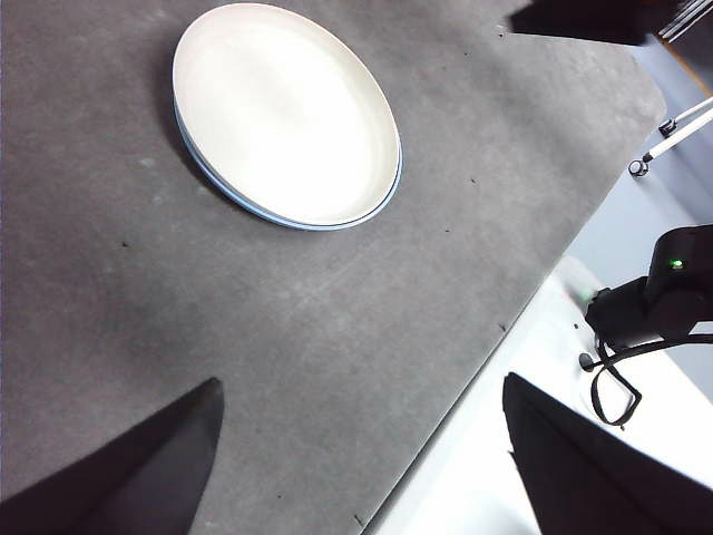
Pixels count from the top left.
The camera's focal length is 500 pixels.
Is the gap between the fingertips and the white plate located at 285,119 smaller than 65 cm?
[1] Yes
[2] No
[1]
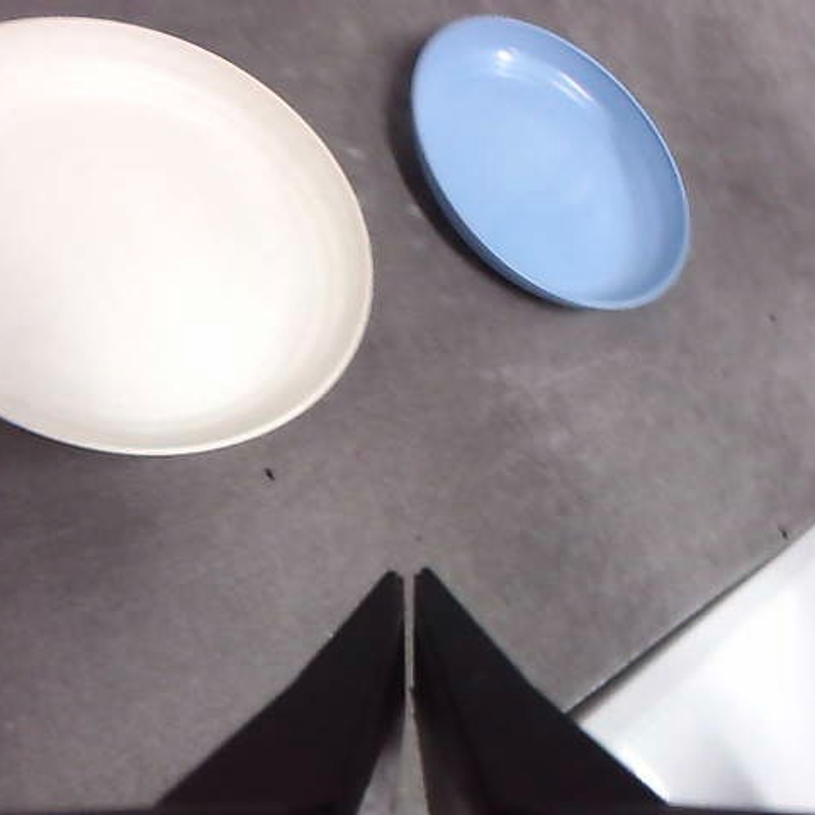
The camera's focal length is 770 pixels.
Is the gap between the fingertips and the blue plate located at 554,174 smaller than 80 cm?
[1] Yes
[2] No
[1]
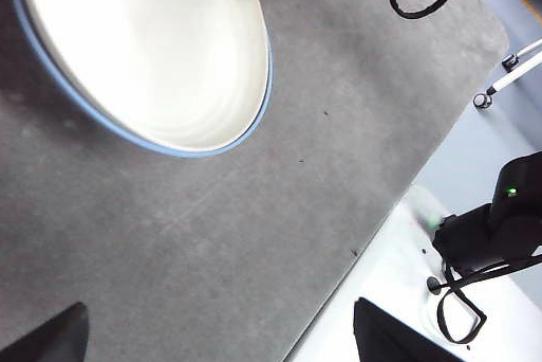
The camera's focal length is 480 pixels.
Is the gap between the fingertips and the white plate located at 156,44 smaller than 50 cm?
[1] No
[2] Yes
[2]
